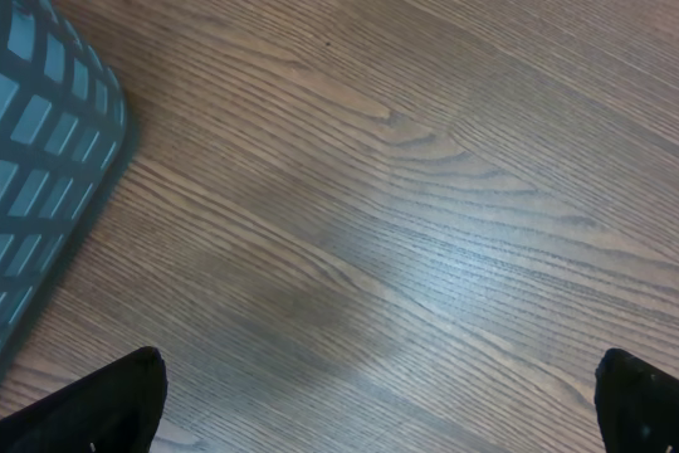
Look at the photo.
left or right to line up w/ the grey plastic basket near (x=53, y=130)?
Left.
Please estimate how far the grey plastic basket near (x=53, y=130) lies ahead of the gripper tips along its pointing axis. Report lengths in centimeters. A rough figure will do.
Estimated 13 cm.
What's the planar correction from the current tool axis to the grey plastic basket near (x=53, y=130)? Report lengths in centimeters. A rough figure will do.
Move 16 cm left and 3 cm up.
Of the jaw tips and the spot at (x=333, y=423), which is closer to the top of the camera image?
The jaw tips are nearer the top of the camera image than the spot at (x=333, y=423).
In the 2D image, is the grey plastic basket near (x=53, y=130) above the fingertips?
Yes.
